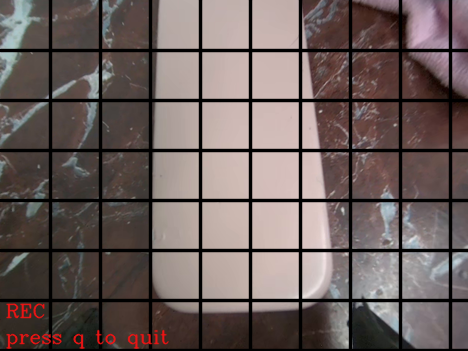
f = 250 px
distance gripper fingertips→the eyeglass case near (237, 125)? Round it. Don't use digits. three inches
